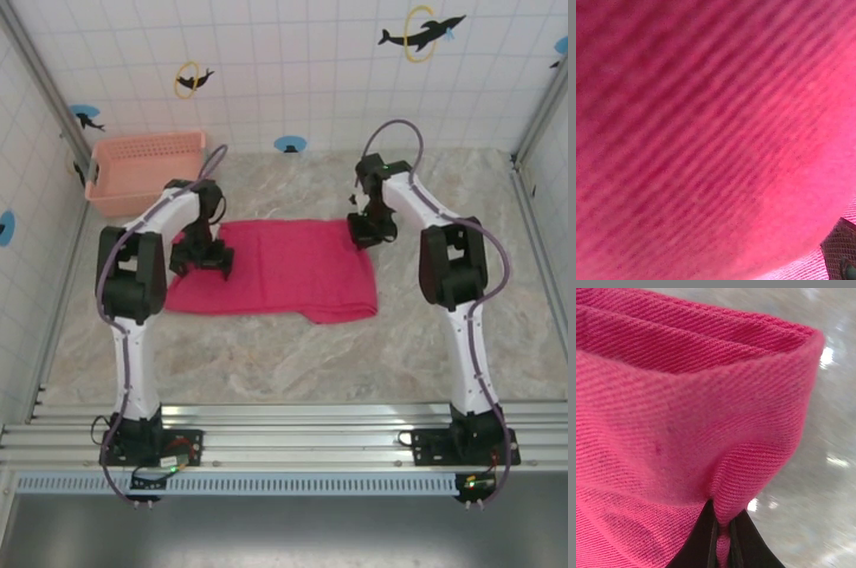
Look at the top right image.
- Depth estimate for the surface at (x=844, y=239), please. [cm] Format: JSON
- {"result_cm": 9}
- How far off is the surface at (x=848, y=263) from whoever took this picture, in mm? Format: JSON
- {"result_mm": 87}
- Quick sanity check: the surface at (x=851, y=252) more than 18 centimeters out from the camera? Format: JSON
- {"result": false}
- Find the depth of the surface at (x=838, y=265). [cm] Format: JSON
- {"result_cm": 9}
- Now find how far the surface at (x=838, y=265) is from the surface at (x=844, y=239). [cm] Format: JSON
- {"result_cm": 1}
